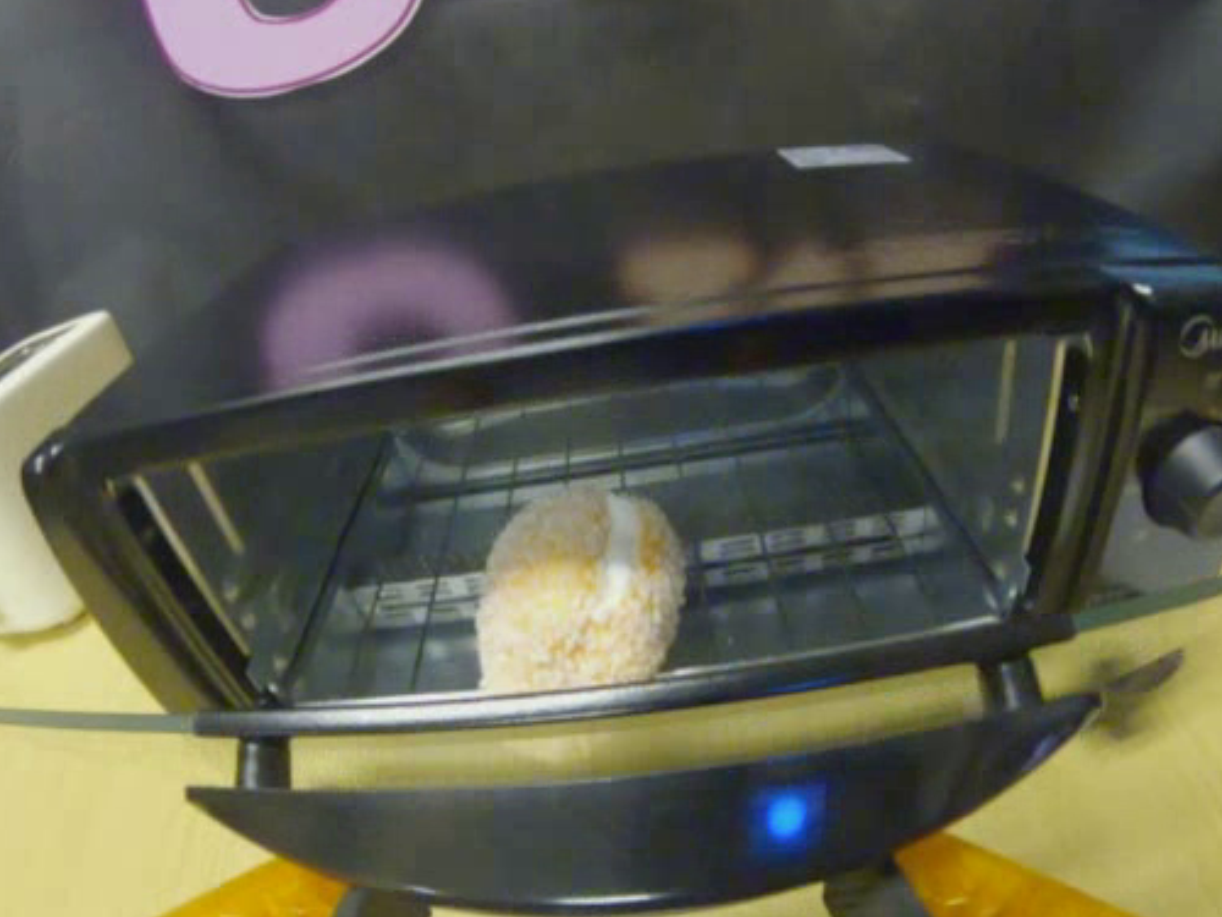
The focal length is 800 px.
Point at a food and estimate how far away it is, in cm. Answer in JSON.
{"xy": [578, 590], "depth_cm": 20.4}
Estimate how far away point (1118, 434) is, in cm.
17.4
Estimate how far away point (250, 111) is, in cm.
53.2
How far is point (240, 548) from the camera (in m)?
0.23
